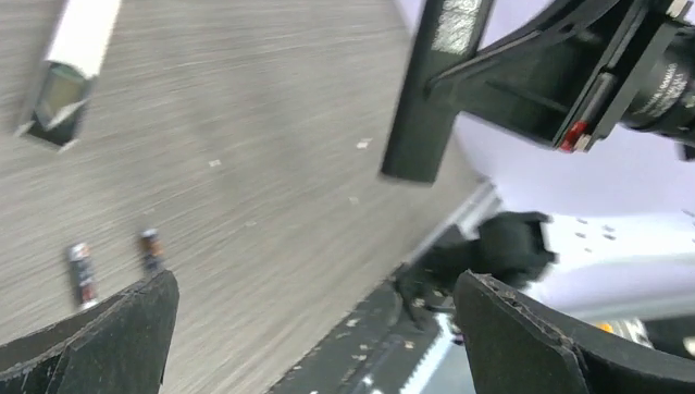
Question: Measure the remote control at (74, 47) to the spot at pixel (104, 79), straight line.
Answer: 40 millimeters.

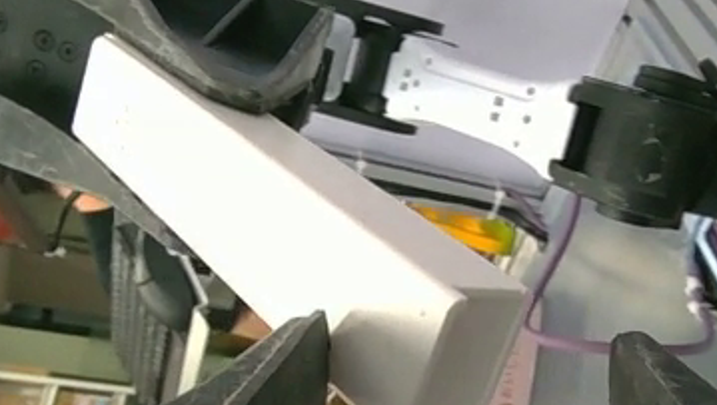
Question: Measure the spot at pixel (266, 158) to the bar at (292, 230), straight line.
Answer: 19 millimeters.

